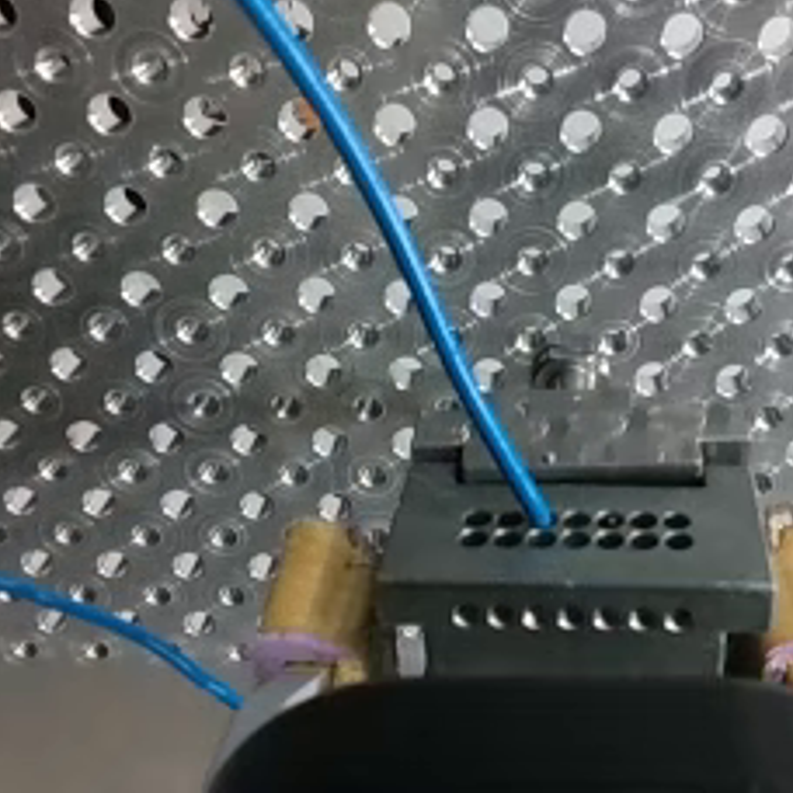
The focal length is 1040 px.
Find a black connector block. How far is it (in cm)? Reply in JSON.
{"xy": [568, 568], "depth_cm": 11.3}
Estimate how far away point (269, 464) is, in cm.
26.4
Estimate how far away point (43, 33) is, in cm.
21.3
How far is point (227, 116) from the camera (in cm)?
22.2
